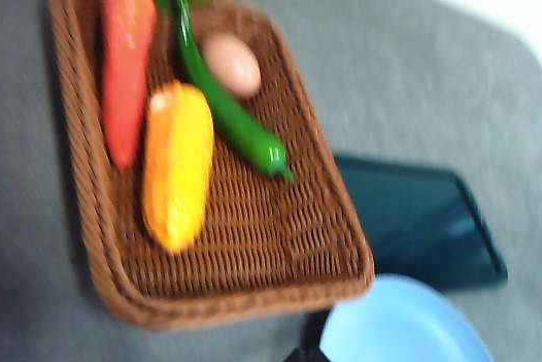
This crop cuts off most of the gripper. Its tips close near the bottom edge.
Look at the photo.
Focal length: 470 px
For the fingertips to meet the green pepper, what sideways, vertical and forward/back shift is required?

6.1 centimetres left, 3.5 centimetres up, 29.3 centimetres forward

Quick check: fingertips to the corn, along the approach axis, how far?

about 20.1 centimetres

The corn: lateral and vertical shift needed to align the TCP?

8.6 centimetres left, 1.6 centimetres up

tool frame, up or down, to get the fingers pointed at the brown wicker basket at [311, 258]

down

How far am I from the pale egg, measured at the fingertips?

about 34.5 centimetres

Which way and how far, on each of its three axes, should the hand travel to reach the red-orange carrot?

12.9 centimetres left, 7.1 centimetres up, 25.0 centimetres forward

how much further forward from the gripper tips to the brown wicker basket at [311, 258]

about 24.1 centimetres

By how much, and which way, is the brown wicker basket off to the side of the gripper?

0.2 centimetres right

